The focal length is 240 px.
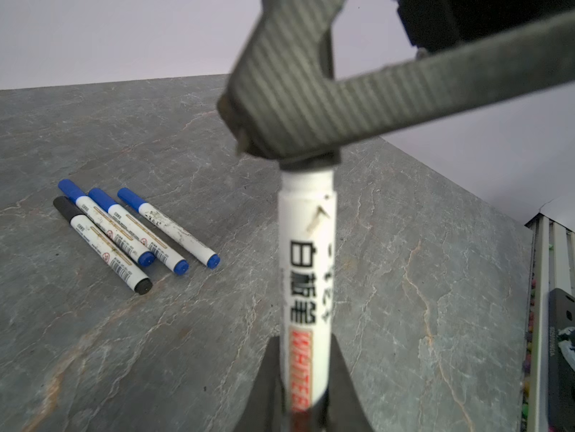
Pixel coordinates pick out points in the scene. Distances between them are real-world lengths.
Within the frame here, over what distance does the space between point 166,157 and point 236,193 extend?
0.114m

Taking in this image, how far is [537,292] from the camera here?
1.045 feet

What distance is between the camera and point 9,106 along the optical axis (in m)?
0.347

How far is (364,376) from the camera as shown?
0.206 metres

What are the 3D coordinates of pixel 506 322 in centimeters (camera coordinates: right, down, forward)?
(25.5, 11.6, 27.3)

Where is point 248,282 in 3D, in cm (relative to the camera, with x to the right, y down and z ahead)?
(-3.8, 6.1, 24.4)

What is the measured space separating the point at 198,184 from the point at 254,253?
0.406 feet

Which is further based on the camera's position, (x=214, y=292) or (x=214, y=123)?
(x=214, y=123)

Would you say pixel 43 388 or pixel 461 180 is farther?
pixel 461 180

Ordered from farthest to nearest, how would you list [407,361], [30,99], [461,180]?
1. [461,180]
2. [30,99]
3. [407,361]

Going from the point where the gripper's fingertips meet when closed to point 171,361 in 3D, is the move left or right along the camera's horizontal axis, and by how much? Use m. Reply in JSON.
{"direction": "left", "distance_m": 0.090}

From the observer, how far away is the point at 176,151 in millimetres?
356

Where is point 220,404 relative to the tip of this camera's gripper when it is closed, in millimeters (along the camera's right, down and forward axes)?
(-50, 75, 81)

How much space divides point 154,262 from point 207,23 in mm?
521

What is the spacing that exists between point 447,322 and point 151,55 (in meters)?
0.637

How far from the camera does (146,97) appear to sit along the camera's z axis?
1.448ft

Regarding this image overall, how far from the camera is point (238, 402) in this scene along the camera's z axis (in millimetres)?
178

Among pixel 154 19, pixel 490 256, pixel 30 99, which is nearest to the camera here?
pixel 490 256

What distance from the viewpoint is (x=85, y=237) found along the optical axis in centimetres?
23.1

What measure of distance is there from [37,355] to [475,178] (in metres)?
0.679

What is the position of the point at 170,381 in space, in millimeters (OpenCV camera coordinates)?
(-84, 111, 180)

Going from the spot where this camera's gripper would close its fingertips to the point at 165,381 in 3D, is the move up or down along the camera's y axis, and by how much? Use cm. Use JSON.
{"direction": "down", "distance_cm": 6.1}

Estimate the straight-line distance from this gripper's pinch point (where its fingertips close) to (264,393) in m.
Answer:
0.037

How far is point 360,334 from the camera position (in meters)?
0.230

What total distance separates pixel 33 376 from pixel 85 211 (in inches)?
5.34

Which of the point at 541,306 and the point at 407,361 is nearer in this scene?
the point at 407,361

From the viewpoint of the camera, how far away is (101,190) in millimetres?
271
